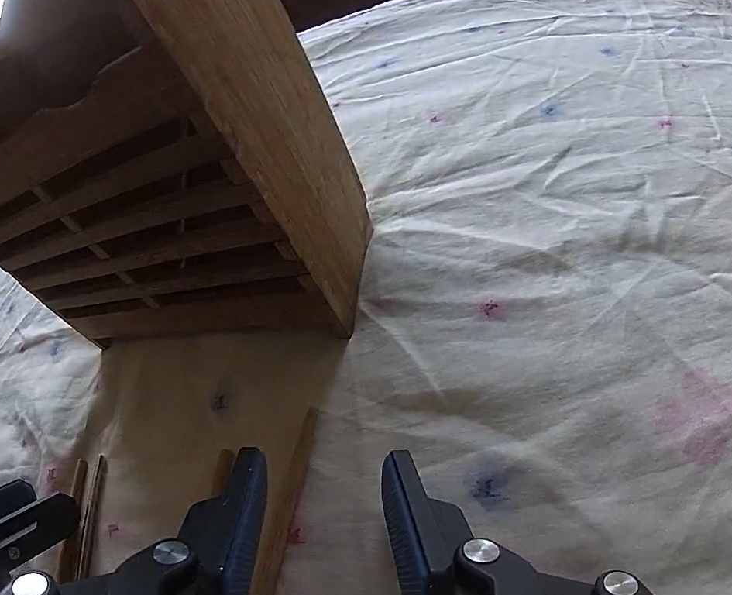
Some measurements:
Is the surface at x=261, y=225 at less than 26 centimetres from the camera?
Yep

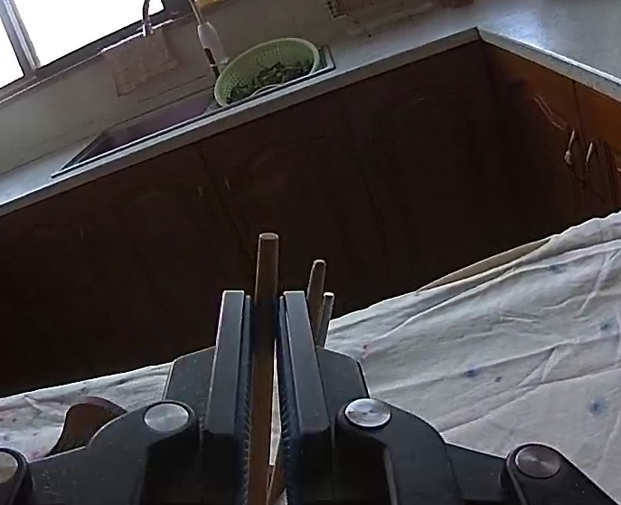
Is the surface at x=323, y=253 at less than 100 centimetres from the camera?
Nope

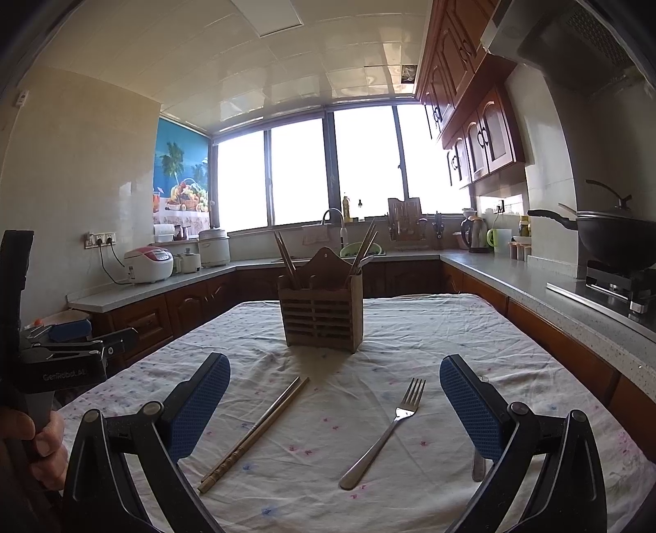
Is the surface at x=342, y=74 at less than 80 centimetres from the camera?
Nope

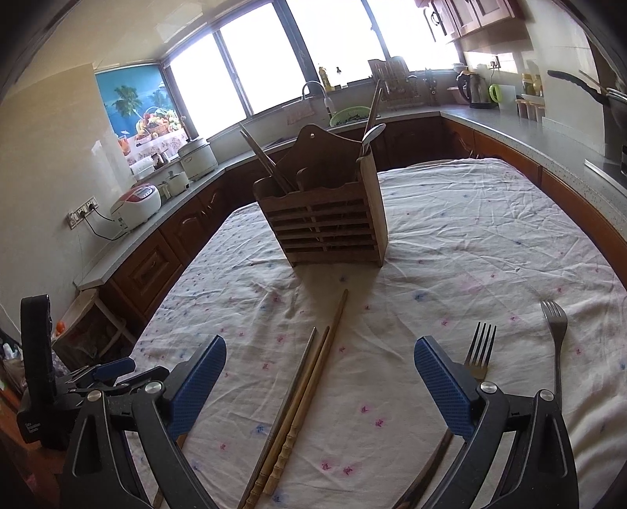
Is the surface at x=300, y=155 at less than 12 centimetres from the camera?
Nope

